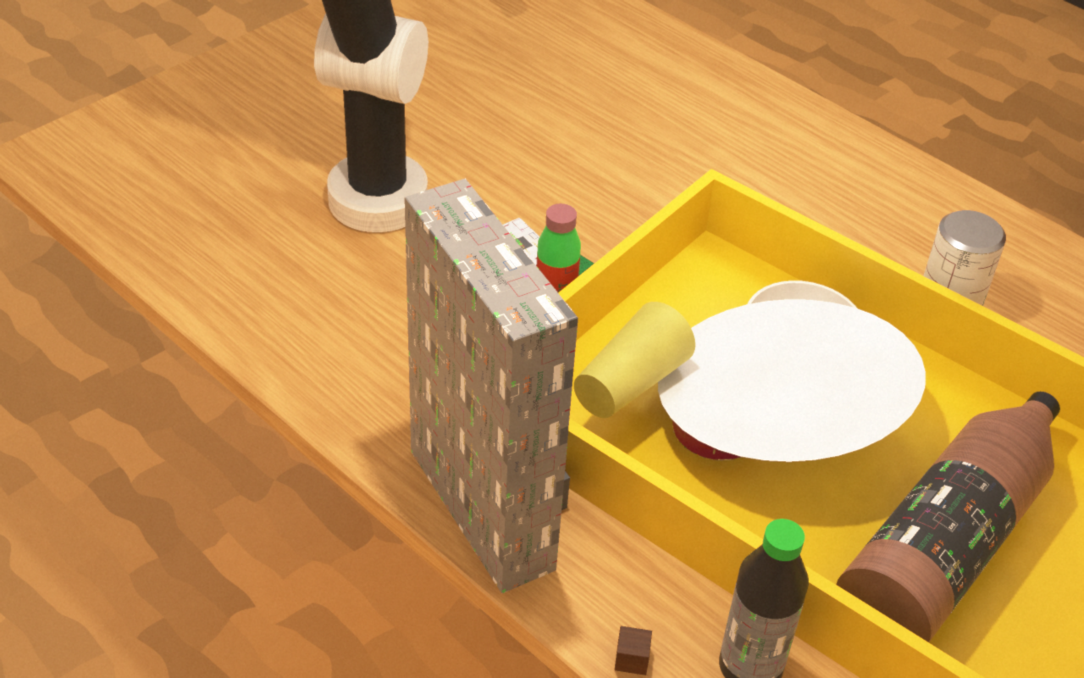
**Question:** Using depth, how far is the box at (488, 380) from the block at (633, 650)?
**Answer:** 0.9 feet.

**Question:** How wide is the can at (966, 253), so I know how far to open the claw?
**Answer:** 0.2 feet.

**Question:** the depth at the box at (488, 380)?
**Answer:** 3.7 feet.

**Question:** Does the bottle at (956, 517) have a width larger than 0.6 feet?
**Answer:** No.

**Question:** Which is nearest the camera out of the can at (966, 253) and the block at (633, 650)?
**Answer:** The block.

